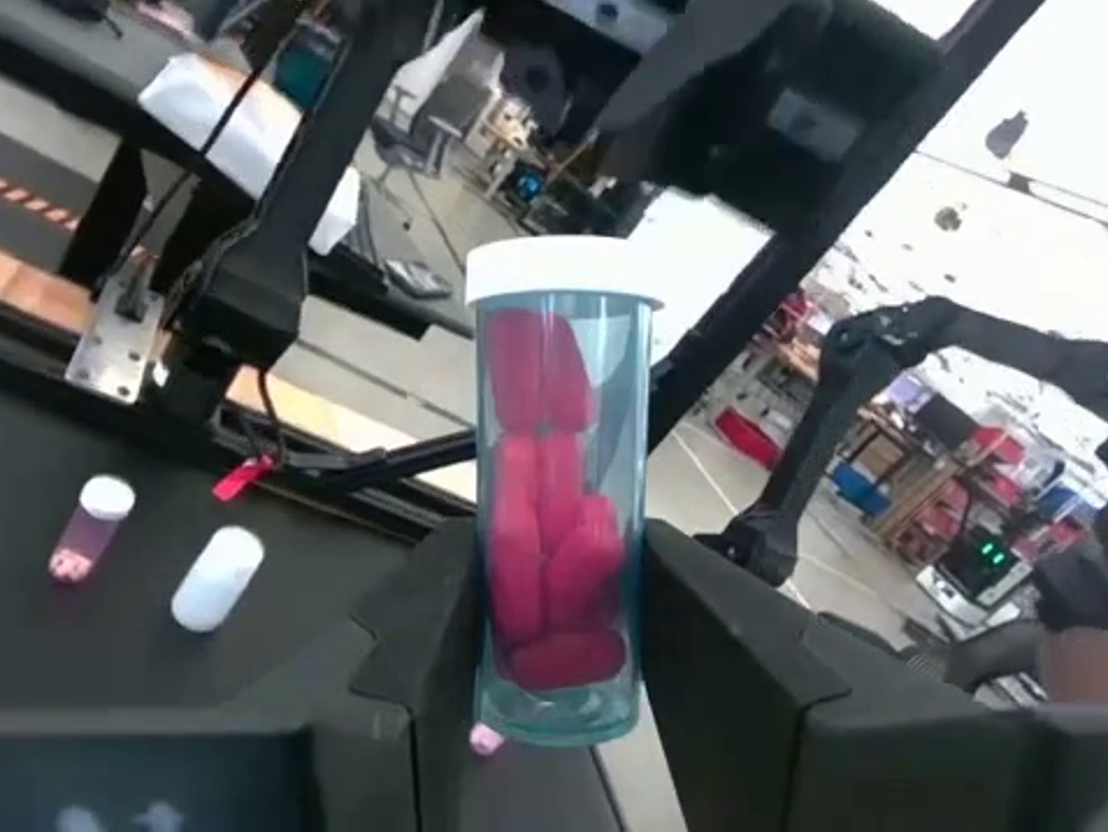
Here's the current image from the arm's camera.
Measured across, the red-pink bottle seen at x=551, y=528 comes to 2.2 cm.
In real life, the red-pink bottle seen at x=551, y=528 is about 6.5 cm long.
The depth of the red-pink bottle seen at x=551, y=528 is 9.4 cm.
